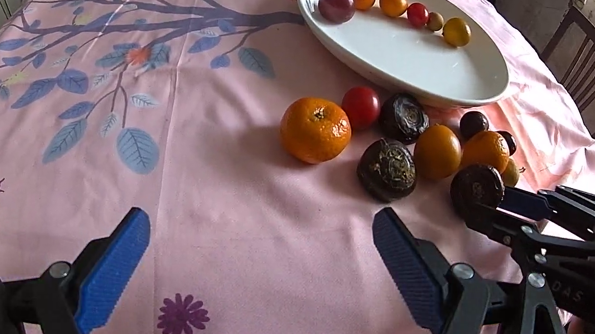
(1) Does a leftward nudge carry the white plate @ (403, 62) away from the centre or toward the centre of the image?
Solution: toward the centre
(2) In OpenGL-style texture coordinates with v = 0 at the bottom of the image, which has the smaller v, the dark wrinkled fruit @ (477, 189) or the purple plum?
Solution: the dark wrinkled fruit
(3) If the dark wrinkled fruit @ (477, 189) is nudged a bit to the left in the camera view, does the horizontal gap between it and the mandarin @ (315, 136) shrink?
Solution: yes
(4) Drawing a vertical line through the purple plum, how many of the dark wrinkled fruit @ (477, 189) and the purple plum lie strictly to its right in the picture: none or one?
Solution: one
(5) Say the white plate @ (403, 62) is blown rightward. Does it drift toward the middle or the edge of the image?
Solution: the edge
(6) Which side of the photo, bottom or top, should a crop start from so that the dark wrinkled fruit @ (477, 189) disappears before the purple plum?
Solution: bottom
